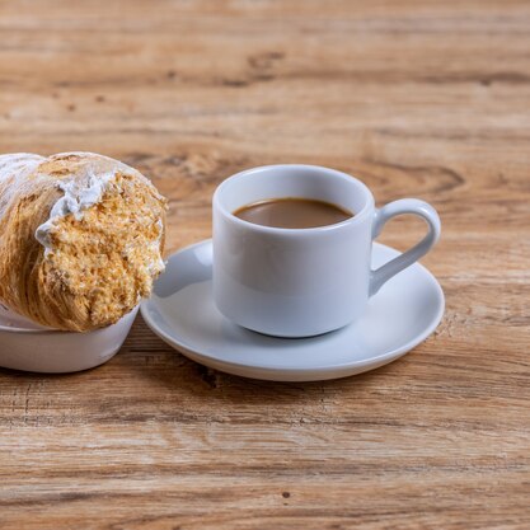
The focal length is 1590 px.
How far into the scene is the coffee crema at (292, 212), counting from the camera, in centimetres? approx. 64.9 cm
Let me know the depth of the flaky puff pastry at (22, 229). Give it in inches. approx. 23.4 in
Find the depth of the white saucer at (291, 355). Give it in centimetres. approx. 62.4 cm
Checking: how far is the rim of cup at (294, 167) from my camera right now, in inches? approx. 26.0 in
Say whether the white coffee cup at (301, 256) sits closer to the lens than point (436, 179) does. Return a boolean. true
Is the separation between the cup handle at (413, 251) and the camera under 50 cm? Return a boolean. false
